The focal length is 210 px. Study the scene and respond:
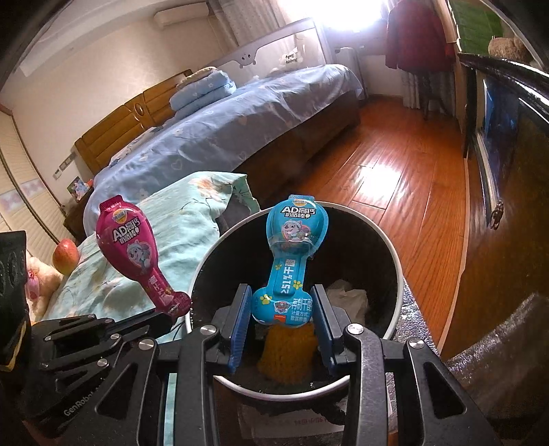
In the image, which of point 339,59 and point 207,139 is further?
point 339,59

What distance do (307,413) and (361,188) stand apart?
0.946m

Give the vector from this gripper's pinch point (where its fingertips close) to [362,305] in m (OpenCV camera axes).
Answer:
(0.081, 0.032, 0.060)

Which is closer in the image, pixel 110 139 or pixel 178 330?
pixel 178 330

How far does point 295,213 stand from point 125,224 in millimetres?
120

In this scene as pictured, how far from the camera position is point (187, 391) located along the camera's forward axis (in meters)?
0.046

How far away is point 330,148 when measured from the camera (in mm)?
1239

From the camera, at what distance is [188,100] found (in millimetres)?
1345

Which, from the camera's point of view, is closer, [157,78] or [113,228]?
[113,228]

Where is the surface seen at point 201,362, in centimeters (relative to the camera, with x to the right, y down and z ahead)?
(-2.6, 4.3, 6.0)

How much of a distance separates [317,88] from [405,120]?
2.901 feet

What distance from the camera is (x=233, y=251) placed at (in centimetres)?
24.7

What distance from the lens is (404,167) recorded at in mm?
924

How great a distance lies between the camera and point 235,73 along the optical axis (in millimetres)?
1732

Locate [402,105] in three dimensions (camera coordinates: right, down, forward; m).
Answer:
(1.215, -1.271, 1.515)

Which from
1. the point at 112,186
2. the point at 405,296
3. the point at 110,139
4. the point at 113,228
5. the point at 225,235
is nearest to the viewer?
the point at 113,228

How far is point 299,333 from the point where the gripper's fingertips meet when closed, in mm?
121

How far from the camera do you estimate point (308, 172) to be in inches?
44.30

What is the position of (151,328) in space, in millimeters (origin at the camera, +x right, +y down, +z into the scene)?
(-91, 66, 121)

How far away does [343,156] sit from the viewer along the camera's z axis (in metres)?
1.144

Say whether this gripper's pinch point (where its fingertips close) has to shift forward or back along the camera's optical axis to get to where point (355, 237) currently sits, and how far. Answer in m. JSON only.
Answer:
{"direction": "forward", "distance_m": 0.090}

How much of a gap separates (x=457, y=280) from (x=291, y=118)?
93.8cm

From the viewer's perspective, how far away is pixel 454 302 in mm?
453

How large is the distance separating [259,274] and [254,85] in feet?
5.387

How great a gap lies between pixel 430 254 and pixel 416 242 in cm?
7.1

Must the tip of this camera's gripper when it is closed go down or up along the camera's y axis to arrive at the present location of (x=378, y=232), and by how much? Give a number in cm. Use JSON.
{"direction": "up", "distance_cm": 4.0}

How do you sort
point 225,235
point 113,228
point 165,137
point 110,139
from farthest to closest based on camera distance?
point 110,139
point 165,137
point 225,235
point 113,228
